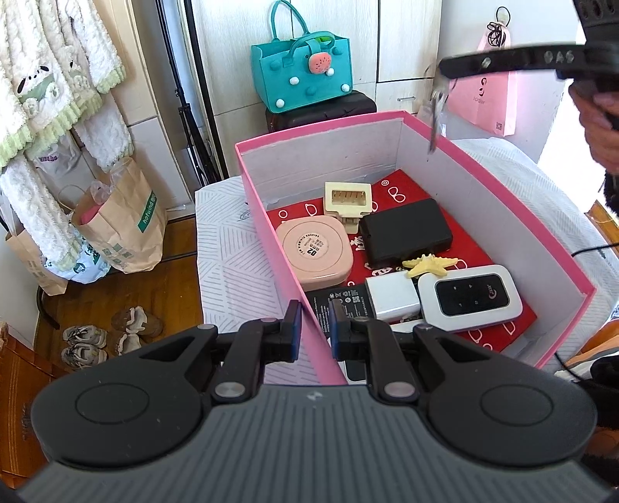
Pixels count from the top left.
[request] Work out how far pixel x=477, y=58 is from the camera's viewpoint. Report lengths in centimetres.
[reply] Pixel x=477, y=58 lies at roughly 14.2 centimetres from the camera.
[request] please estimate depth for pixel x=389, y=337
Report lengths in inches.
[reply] Measured from the camera, pixel x=389, y=337 is 3.4 inches away.
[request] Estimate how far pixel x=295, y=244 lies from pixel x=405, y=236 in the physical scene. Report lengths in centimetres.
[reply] The distance separating pixel x=405, y=236 and pixel x=295, y=244 is roughly 10.8 centimetres.
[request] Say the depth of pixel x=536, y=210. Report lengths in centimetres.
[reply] From the lens, pixel x=536, y=210 is about 34.7 centimetres away.
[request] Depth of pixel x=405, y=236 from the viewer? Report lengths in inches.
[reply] Seen from the camera, pixel x=405, y=236 lies at a depth of 10.8 inches.
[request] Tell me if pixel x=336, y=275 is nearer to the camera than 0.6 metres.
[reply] yes
